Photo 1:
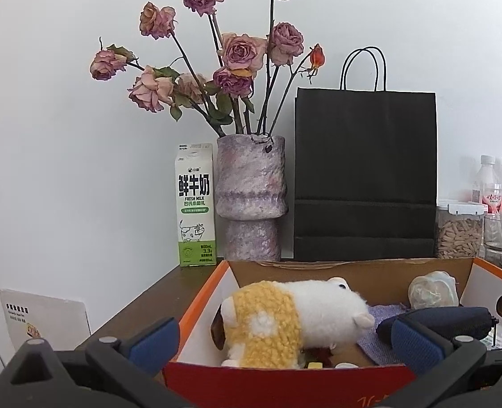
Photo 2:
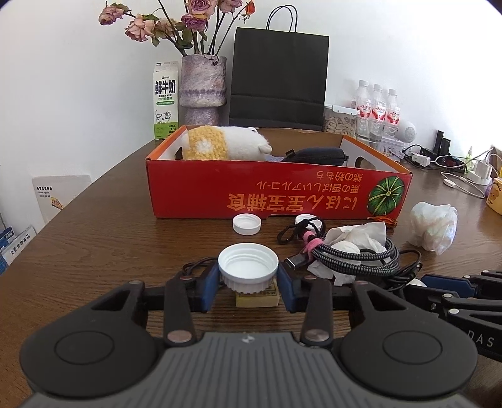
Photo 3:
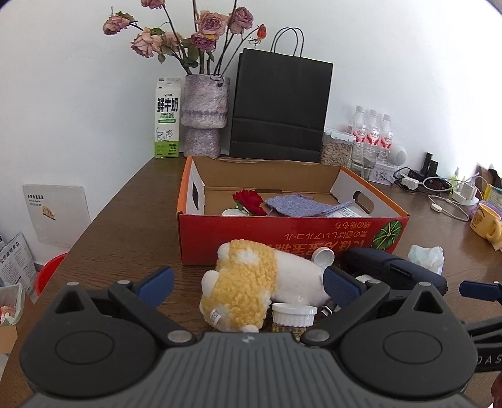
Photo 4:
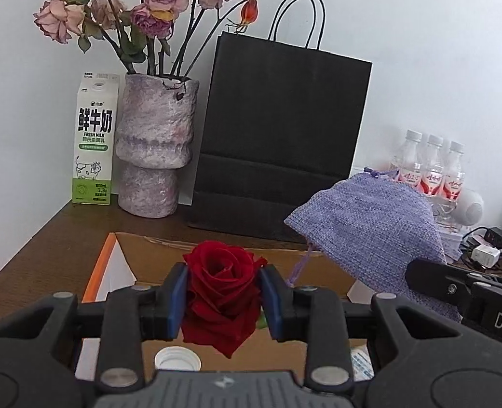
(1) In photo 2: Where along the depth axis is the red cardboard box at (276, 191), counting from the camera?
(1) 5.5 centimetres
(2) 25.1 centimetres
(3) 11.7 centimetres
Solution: (2) 25.1 centimetres
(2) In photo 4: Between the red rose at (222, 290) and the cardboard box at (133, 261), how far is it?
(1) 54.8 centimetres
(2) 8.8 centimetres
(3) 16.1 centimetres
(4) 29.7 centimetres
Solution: (4) 29.7 centimetres
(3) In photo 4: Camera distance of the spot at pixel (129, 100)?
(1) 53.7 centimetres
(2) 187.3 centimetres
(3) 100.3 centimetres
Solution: (1) 53.7 centimetres
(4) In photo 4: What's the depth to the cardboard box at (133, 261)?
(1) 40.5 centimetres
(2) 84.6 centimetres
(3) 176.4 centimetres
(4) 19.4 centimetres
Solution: (1) 40.5 centimetres
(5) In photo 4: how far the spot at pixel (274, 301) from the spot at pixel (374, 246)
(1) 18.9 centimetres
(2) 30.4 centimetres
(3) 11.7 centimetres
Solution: (3) 11.7 centimetres
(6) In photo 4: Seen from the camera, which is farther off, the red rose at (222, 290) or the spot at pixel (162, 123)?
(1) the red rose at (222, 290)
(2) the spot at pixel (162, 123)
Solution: (2) the spot at pixel (162, 123)
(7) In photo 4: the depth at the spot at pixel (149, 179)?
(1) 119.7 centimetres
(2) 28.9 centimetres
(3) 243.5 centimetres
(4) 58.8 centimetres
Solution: (4) 58.8 centimetres
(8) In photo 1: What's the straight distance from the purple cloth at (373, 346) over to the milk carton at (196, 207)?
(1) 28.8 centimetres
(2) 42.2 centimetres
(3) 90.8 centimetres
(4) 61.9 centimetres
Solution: (2) 42.2 centimetres
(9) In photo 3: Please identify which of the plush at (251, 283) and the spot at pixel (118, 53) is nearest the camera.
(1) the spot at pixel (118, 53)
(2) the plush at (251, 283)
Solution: (2) the plush at (251, 283)
